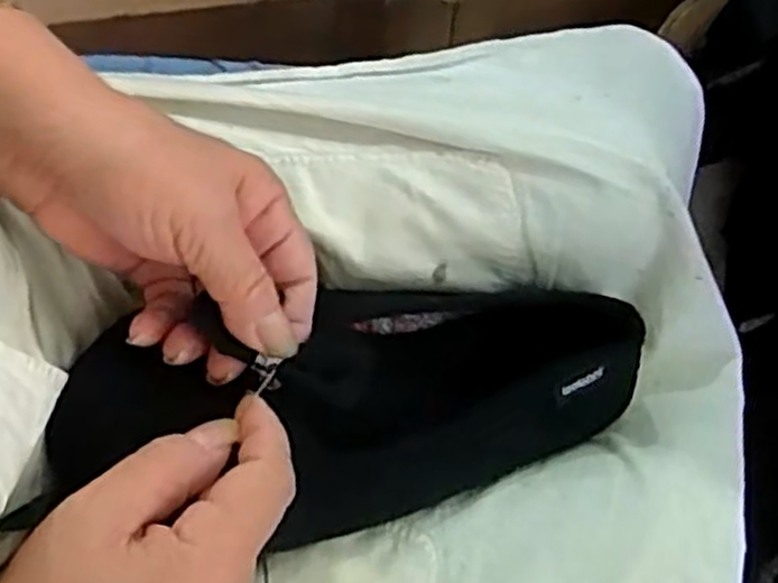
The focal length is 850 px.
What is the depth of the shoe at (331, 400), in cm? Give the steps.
Edge pixels: (49, 418), (618, 418)
Physical span across the line of sight: about 23.8 cm
Span in the image = 618 - 49 = 569 px
Depth = focal length * physical span / span in the image = 850 * 23.8 / 569 = 35.6 cm
